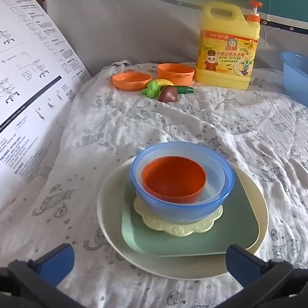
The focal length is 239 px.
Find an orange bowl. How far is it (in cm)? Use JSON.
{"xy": [174, 181], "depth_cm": 24.9}
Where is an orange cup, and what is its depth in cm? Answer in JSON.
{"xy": [175, 73], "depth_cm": 50.4}
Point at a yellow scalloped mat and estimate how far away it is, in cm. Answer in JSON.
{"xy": [179, 229], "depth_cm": 22.8}
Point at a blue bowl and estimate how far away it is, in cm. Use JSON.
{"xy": [172, 207], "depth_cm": 20.7}
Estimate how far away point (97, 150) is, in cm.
35.0
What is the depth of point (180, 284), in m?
0.20
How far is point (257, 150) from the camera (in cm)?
35.9
